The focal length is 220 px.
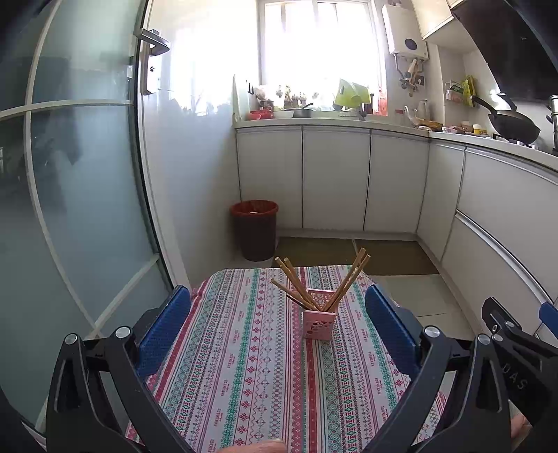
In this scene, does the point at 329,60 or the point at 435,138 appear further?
the point at 329,60

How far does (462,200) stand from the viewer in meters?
0.74

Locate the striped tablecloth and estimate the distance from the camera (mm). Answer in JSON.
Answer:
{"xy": [243, 365], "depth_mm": 390}

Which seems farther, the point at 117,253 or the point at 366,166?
the point at 366,166

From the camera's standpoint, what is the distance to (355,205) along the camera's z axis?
1.27 m

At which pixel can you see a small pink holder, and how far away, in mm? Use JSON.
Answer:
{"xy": [319, 322], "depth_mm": 422}

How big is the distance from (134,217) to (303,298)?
0.40 metres

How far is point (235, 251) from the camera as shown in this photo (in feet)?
4.32

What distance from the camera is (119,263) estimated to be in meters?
0.35

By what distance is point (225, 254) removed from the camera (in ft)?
3.77

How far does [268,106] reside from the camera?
1.57m

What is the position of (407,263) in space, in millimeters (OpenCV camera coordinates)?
(762, 210, 1109)

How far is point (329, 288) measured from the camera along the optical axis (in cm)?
61.0

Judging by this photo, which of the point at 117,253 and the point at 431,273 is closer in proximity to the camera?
the point at 117,253

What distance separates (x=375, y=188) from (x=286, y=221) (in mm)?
606

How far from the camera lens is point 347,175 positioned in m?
1.20

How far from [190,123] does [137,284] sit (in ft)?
2.04

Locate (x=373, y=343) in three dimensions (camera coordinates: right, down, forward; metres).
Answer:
(0.221, 0.271, 0.419)

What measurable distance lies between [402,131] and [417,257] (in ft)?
2.56
